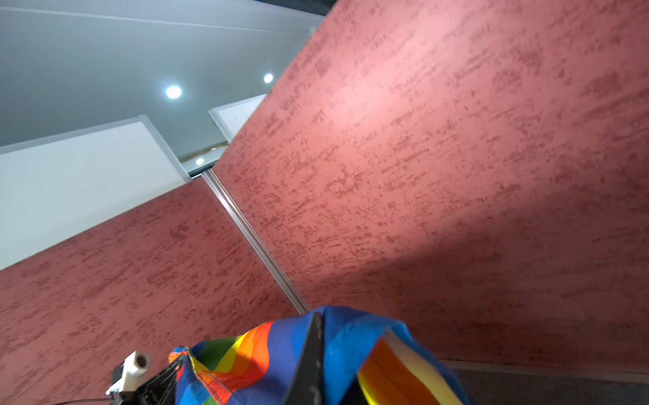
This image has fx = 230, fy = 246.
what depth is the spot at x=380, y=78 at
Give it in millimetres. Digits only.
465
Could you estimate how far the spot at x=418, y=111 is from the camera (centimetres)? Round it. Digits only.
46
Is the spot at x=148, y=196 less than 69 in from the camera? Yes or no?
Yes
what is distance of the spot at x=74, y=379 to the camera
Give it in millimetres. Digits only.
536
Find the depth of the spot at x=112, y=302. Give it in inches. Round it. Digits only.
24
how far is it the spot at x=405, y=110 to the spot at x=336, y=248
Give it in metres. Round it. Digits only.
0.45
